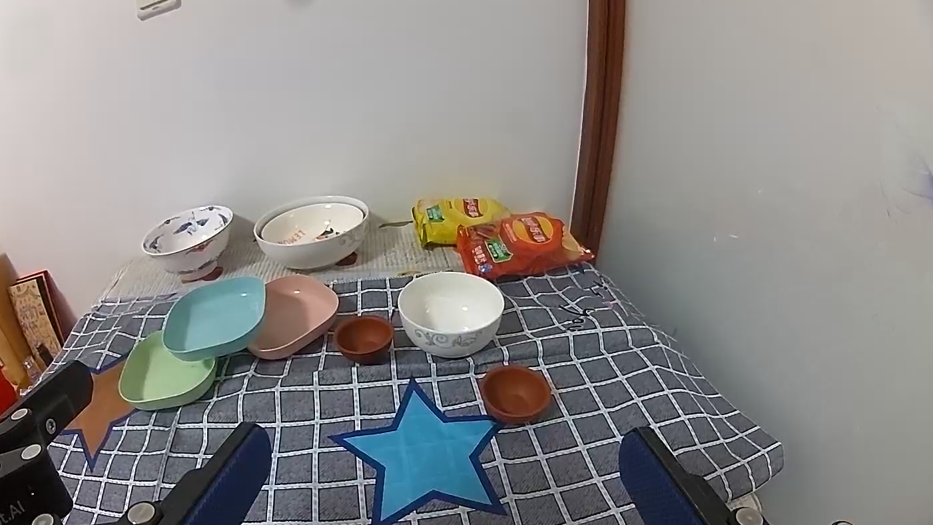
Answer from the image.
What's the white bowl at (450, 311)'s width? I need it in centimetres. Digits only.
12.5
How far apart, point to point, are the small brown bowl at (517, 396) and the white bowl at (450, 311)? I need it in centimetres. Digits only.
14.8
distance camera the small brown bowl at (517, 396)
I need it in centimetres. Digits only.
42.3
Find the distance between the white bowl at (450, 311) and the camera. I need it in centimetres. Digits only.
51.8
